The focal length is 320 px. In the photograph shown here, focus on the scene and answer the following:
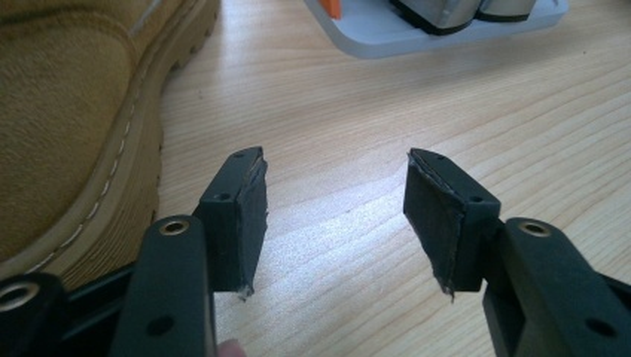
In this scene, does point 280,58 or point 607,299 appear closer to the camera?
point 607,299

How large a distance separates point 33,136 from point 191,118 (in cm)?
10.3

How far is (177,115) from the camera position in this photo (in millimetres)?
172

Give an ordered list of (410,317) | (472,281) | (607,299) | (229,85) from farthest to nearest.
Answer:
(229,85), (410,317), (472,281), (607,299)

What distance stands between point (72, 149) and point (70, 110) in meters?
0.01

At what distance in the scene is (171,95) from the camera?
17.8cm

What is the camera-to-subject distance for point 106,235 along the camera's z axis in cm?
9.9

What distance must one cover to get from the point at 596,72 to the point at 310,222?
0.28m

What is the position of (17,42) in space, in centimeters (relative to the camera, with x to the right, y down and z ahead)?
(-6.0, -2.7, 6.4)

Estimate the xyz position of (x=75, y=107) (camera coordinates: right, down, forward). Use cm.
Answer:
(-6.1, -1.8, 8.1)

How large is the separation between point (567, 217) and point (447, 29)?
0.475 feet

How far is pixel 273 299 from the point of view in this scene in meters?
0.13

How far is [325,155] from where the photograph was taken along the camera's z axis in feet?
0.57

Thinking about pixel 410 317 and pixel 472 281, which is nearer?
pixel 472 281

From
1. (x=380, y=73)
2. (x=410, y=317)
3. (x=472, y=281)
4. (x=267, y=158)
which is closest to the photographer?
(x=472, y=281)

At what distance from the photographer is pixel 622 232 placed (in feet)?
0.60

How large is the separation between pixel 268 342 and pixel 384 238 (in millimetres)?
69

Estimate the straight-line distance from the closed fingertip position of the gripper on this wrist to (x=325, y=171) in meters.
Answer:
0.06

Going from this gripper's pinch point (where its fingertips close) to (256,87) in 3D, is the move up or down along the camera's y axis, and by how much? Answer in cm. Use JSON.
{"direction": "up", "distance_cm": 5.0}

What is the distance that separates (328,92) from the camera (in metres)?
0.20

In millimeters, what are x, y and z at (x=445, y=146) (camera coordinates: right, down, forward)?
(78, -19, 194)

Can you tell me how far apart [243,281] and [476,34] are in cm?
26.7

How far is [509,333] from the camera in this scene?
0.209ft

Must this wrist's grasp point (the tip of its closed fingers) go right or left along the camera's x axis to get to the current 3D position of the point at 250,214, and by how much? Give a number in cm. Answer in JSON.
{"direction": "left", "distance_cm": 2.2}

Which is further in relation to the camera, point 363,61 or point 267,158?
point 363,61

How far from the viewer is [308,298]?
0.445 feet

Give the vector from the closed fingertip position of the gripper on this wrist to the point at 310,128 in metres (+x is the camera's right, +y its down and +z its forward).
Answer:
(-0.008, -0.023, 0.075)
